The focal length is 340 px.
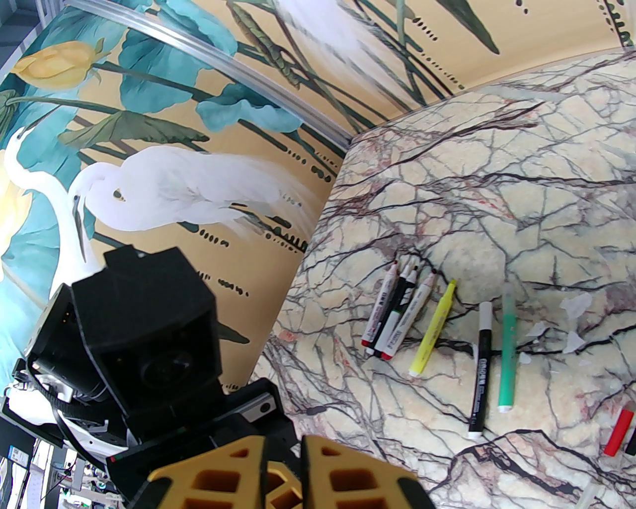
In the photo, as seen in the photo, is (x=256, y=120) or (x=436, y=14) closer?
(x=436, y=14)

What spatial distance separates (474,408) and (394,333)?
15.9 cm

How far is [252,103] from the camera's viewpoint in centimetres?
77.6

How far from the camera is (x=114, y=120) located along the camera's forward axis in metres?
0.639

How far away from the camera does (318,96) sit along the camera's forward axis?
0.753m

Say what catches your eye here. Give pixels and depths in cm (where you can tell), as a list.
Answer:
- black-and-white pen (481, 370): 26.9 cm
- red cap (619, 432)
- yellow pen (433, 328): 35.4 cm
- green pen (507, 348): 25.7 cm

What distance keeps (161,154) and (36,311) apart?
1.523 ft

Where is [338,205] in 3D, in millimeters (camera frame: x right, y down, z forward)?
(111, -114, 717)

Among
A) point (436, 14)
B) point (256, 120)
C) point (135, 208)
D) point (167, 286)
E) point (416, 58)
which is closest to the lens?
point (167, 286)

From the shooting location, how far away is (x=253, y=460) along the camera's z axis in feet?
0.231

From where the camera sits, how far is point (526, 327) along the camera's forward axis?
25.7 centimetres

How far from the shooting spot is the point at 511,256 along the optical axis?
306 mm

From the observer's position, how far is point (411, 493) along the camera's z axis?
1.98 inches

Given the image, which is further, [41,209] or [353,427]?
[41,209]

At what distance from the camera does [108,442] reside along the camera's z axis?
0.190 m

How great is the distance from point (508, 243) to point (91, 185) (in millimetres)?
761

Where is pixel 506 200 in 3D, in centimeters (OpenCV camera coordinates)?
(26.8, -7.0, 33.8)

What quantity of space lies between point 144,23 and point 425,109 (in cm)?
70.2
